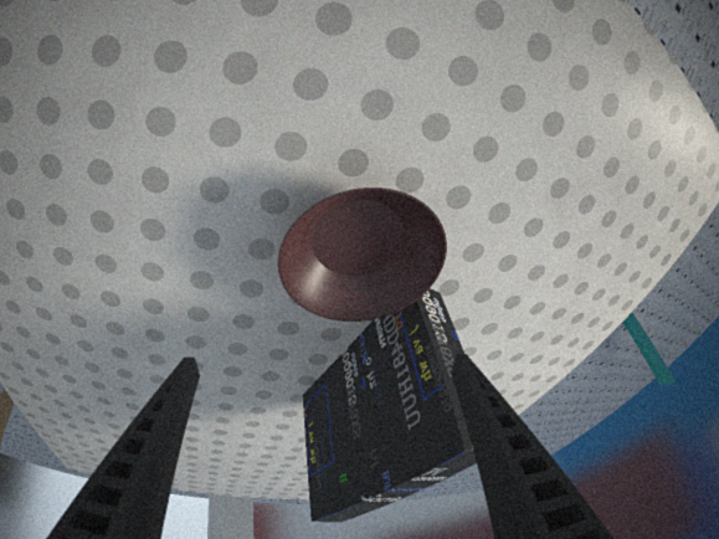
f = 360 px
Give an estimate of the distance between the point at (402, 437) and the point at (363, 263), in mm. 115
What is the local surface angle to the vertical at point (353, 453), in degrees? 0
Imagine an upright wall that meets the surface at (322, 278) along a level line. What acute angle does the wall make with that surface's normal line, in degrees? 46
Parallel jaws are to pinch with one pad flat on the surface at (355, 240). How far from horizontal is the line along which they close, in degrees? 90
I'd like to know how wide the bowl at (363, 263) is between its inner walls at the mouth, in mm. 96
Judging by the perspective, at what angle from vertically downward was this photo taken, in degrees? 42
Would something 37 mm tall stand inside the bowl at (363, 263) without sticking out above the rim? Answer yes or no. no
